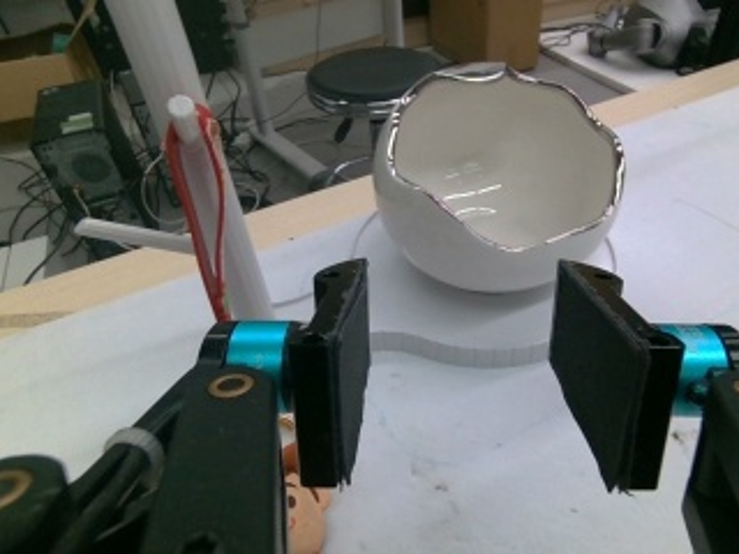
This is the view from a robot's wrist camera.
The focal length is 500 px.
How far off is the white eggshell-shaped bowl @ (499, 160) from whoever took this picture, in m?
Answer:
About 0.33 meters
the white eggshell-shaped bowl @ (499, 160), width
I need it in m.
Answer:
About 0.12 meters
